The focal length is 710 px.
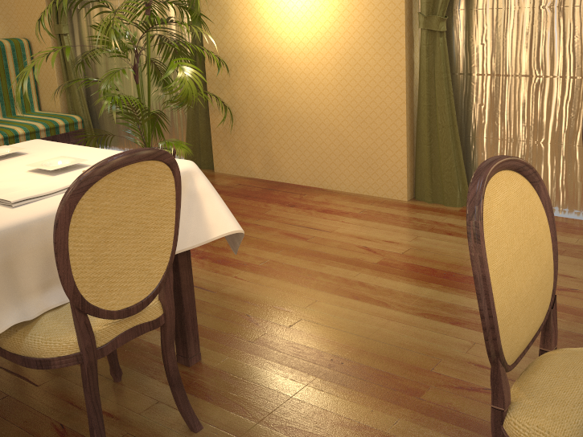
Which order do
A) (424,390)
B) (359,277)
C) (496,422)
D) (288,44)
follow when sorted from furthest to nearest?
(288,44)
(359,277)
(424,390)
(496,422)

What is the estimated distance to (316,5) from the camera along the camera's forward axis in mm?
4443

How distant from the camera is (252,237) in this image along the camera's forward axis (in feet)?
13.0

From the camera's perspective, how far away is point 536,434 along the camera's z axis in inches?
56.9

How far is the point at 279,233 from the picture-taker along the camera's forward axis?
4.01 metres

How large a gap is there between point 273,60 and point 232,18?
45 centimetres

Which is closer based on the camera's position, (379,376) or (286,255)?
(379,376)

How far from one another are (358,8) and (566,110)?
4.42 ft

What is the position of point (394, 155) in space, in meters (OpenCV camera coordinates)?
(0.64, -0.39, 4.42)

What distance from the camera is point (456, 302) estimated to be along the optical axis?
10.0ft

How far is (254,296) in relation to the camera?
3.22m

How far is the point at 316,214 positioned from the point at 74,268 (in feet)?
8.46

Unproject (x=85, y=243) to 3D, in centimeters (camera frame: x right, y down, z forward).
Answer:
(-53, 6, 182)

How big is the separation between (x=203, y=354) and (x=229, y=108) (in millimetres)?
2608

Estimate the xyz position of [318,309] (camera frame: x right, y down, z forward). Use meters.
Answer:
(0.12, 0.39, 3.07)

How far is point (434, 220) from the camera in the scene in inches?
161

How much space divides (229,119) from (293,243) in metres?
1.64

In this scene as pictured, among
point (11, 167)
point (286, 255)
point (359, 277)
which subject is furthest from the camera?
point (286, 255)

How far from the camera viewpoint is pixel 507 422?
1508 millimetres

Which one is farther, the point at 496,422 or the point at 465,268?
the point at 465,268

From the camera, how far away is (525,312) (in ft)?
5.12

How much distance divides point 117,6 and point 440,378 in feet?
15.0

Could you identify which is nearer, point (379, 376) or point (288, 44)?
point (379, 376)
